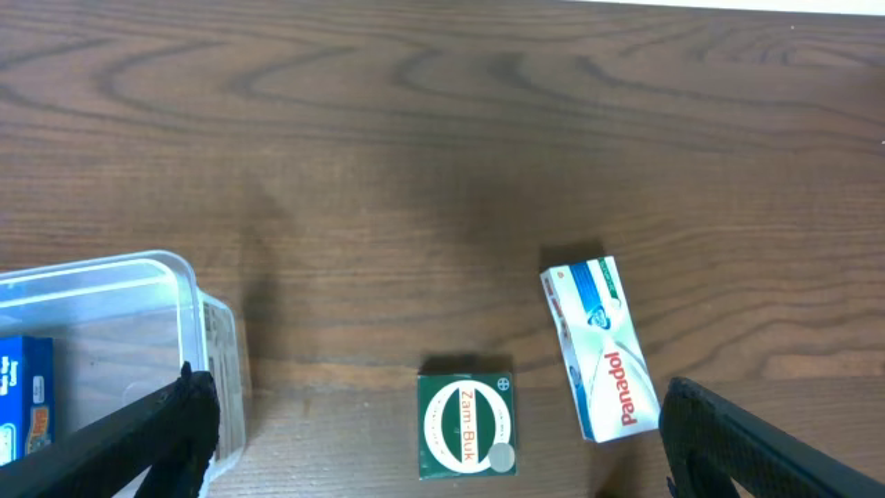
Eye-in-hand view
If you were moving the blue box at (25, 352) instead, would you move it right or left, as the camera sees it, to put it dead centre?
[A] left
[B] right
[B] right
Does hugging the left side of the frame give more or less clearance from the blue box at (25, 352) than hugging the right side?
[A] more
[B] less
[B] less
